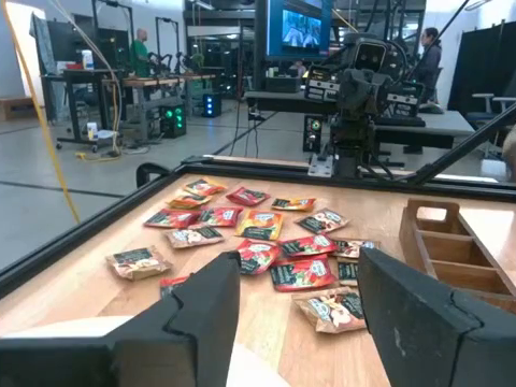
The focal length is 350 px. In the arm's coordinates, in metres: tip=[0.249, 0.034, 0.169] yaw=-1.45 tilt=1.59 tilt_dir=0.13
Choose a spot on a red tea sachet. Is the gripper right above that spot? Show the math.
Red tea sachet: pixel (259, 253)
Spot straight below the gripper: below the picture
Error right in the picture ~ -0.013 m
Error up in the picture ~ 0.311 m
Picture right, in the arm's axes = (cos(yaw), sin(yaw)) = (cos(-1.45), sin(-1.45)) = (0.121, -0.993)
Picture up, in the arm's axes = (-sin(yaw), cos(yaw)) = (0.993, 0.121)
Move = error right * picture right + error up * picture up = -0.013 * (0.121, -0.993) + 0.311 * (0.993, 0.121) = (0.307, 0.051) m
New position = tip + move = (0.249, 0.034) + (0.307, 0.051) = (0.556, 0.085) m
Length of the move = sqrt(0.307**2 + 0.051**2) = 0.311 m
Lined up (within 0.02 m)? 0.311 >= 0.02, so no
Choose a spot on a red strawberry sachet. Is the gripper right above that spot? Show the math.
Red strawberry sachet: pixel (315, 245)
Spot straight below the gripper: below the picture
Error right in the picture ~ 0.063 m
Error up in the picture ~ 0.334 m
Picture right, in the arm's axes = (cos(yaw), sin(yaw)) = (cos(-1.45), sin(-1.45)) = (0.121, -0.993)
Picture up, in the arm's axes = (-sin(yaw), cos(yaw)) = (0.993, 0.121)
Move = error right * picture right + error up * picture up = 0.063 * (0.121, -0.993) + 0.334 * (0.993, 0.121) = (0.339, -0.022) m
New position = tip + move = (0.249, 0.034) + (0.339, -0.022) = (0.588, 0.012) m
Length of the move = sqrt(0.339**2 + (-0.022)**2) = 0.340 m
Lined up (within 0.02 m)? 0.340 >= 0.02, so no
